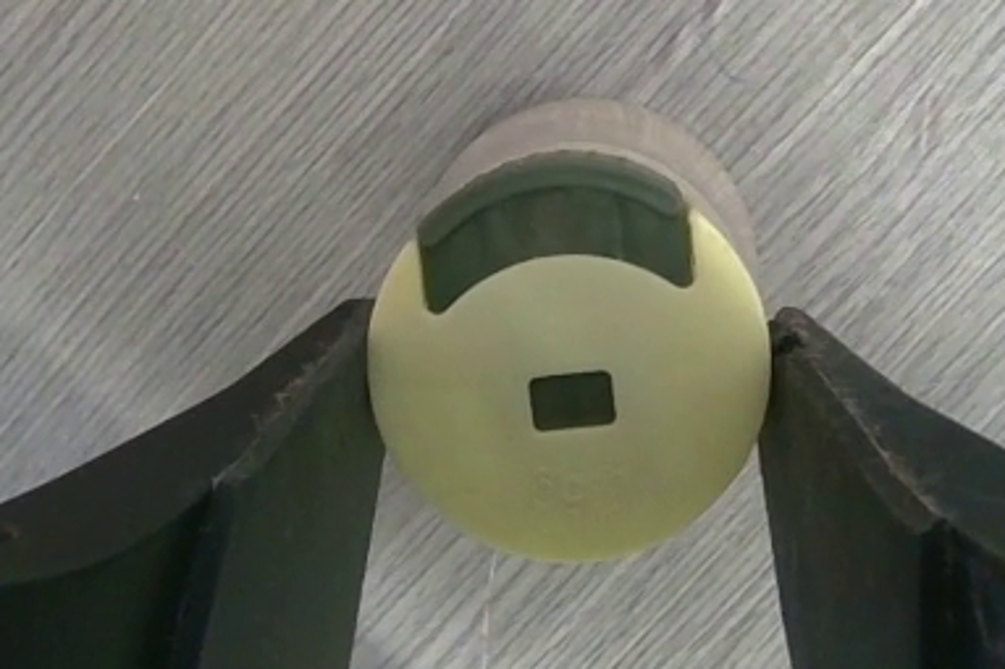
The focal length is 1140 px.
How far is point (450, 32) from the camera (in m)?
0.23
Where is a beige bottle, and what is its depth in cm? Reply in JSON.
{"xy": [573, 392], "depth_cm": 12.9}
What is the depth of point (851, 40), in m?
0.23
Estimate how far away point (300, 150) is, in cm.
23.6
